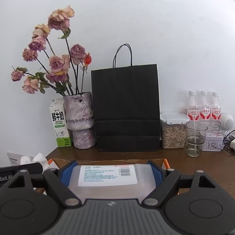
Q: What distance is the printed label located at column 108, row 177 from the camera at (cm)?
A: It's roughly 10.1 centimetres from the lens.
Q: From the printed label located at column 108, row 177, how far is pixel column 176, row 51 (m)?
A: Approximately 0.582 metres.
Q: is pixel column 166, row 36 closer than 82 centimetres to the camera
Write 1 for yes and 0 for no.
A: 1
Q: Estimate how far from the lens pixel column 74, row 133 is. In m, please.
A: It's roughly 0.564 metres from the lens.
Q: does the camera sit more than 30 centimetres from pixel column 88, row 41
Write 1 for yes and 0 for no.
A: 1
